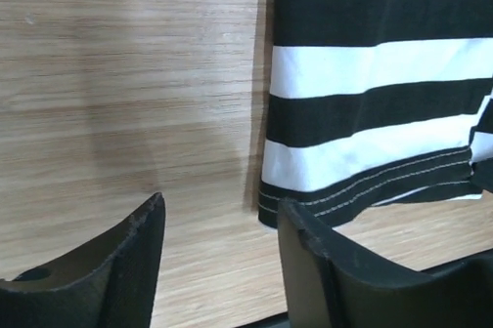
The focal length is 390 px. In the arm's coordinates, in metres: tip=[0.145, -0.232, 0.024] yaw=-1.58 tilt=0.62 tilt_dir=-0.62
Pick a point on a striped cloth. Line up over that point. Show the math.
Striped cloth: at (408, 21)
Where the gripper would land: (208, 187)
Offset right in the image ≈ 0.085 m
Offset up in the image ≈ 0.066 m
Image right, in the arm's axes = (cos(yaw), sin(yaw)) = (cos(-1.58), sin(-1.58)) = (-0.009, -1.000)
Image up, in the arm's axes = (-sin(yaw), cos(yaw)) = (1.000, -0.009)
Move = offset right × image right + offset up × image up = 0.085 × (-0.009, -1.000) + 0.066 × (1.000, -0.009) = (0.065, -0.086) m
Goal = tip + move = (0.145, -0.232) + (0.065, -0.086) = (0.210, -0.318) m
Length of the move = √(0.065² + (-0.086)²) = 0.108 m
Already lined up (within 0.02 m)? 0.108 ≥ 0.02, so no
